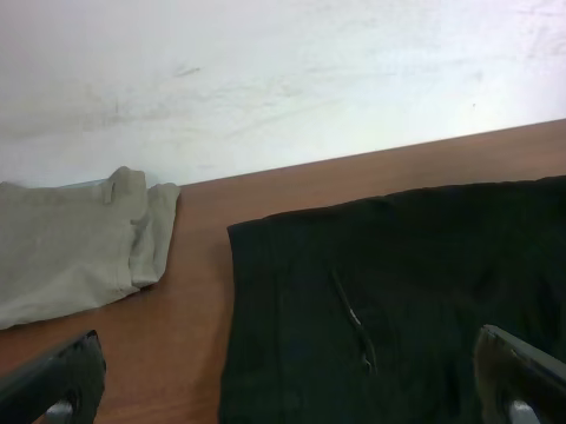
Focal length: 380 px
The distance from the camera to pixel (456, 148) exceeds that to pixel (511, 256) by 9.7 inches.
Of the two, pixel (335, 297) and pixel (379, 393), the farther is pixel (335, 297).
Between pixel (373, 113) and pixel (47, 319), the one that comes first in depth is pixel (47, 319).
The depth of pixel (482, 116) is 25.2 inches.
The 3D distance between pixel (379, 393) and pixel (482, 116) comes to 21.6 inches.
The segment joining pixel (456, 148) and pixel (511, 256) has a length of 11.5 inches.
In the real scene, pixel (373, 113) and pixel (335, 297) are separated by 14.3 inches, point to point.
